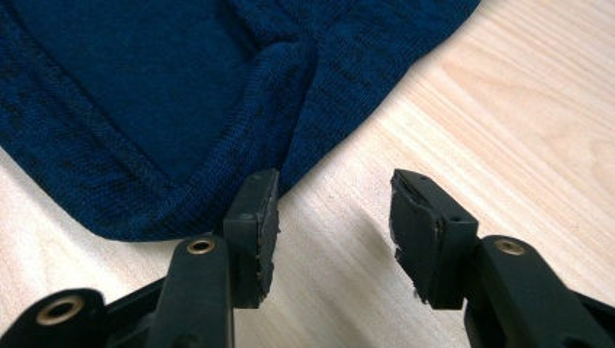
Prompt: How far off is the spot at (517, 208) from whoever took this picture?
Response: The depth is 5.1 inches.

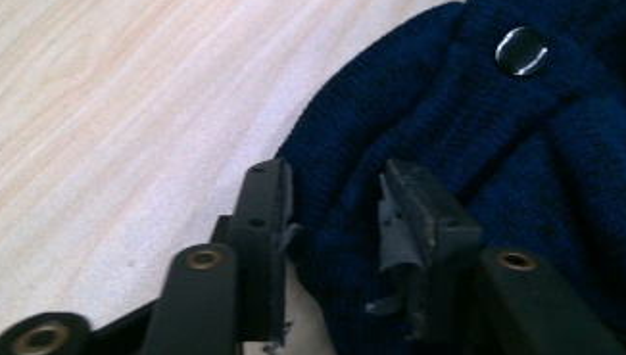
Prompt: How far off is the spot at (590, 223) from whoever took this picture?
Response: The depth is 3.6 inches.

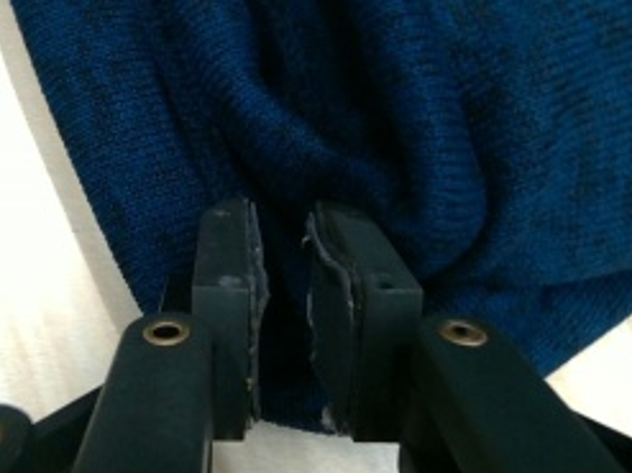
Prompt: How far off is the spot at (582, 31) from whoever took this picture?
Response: The depth is 5.1 inches.

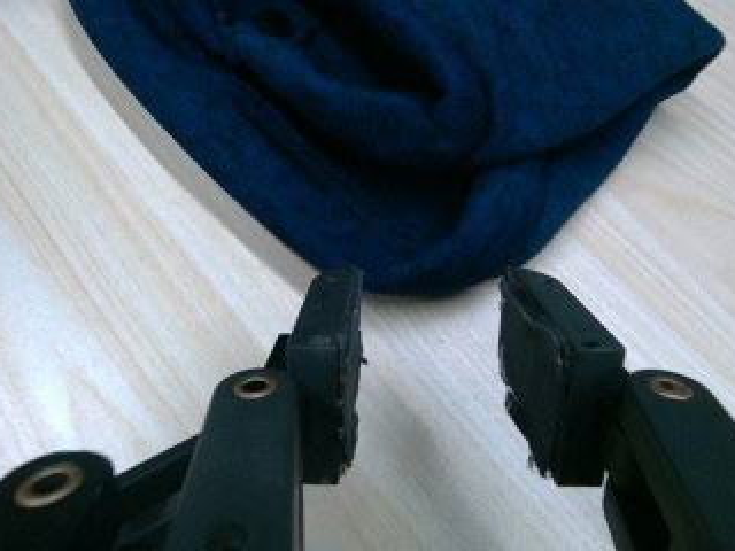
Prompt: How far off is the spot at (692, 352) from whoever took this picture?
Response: The depth is 6.1 inches.

